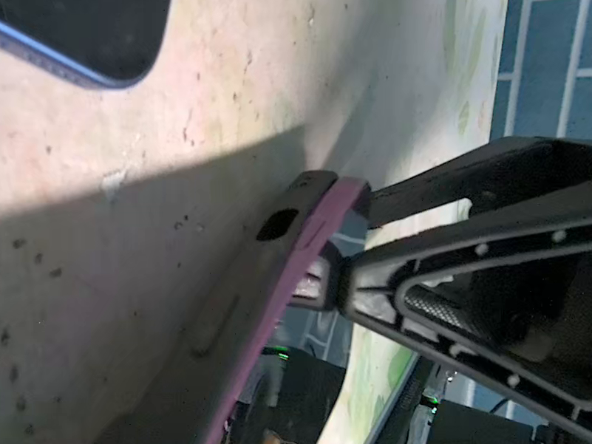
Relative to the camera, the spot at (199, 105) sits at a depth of 111 mm.
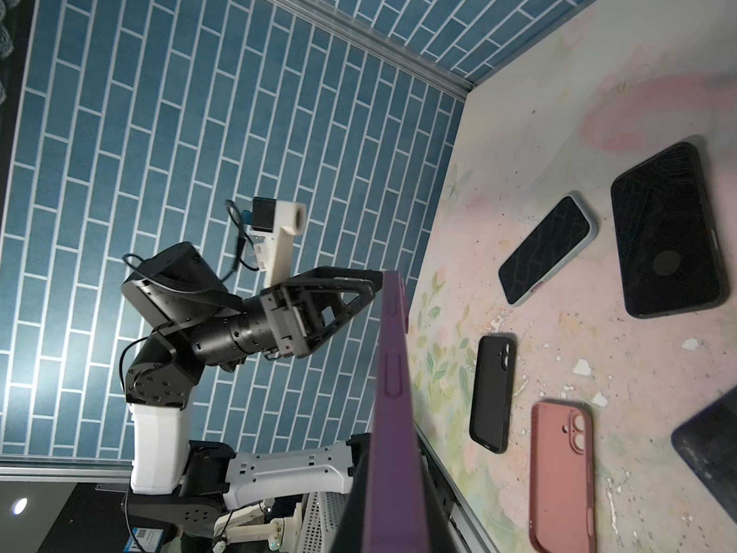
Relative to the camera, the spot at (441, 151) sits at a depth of 816 mm.
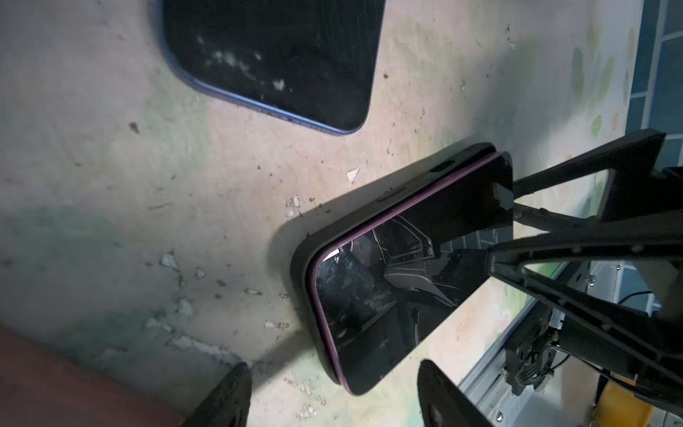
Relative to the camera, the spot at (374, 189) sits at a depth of 117 mm.
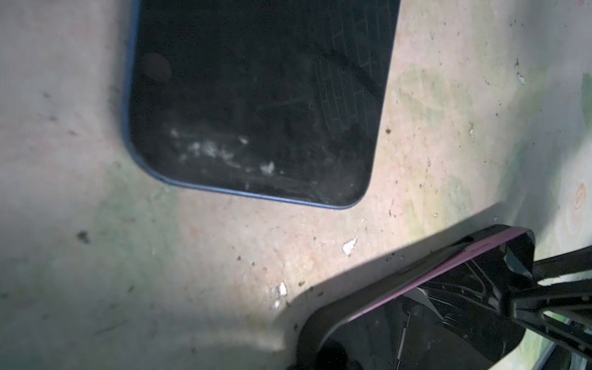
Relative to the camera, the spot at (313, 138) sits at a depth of 79 mm.
